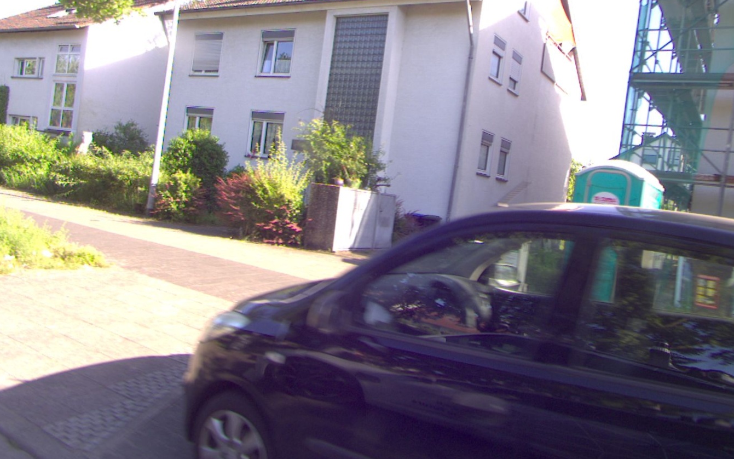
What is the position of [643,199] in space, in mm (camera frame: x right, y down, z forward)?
(4186, -439, 7742)

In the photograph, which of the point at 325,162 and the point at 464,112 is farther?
the point at 464,112

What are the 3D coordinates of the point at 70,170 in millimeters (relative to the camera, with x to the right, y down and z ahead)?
(-8688, -1705, 16998)

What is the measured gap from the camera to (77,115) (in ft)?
85.9

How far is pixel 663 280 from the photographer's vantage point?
161cm

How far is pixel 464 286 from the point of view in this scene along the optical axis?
3221mm

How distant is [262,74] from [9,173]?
8.61 metres

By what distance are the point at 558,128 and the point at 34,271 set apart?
19.3m

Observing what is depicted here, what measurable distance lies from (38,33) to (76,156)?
15.2 metres

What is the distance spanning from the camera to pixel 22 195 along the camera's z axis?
1682 cm

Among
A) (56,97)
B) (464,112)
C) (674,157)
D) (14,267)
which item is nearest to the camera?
(14,267)

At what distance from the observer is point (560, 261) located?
180cm

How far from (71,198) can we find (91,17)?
8.75 metres

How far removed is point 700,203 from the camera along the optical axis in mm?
11204

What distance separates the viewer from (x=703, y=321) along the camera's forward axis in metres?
2.34

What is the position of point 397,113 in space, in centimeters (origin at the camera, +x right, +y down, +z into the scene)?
(95, -336, 1616)

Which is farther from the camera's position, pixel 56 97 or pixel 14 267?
pixel 56 97

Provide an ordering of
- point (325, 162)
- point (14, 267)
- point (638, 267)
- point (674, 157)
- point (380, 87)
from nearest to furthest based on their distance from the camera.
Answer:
point (638, 267)
point (14, 267)
point (674, 157)
point (325, 162)
point (380, 87)

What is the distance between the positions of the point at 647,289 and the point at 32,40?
3347 centimetres

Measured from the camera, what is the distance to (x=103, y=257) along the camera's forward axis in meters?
8.25

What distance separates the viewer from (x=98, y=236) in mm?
10416

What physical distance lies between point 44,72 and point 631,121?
27.5 metres

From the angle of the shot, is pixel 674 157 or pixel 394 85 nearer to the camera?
pixel 674 157
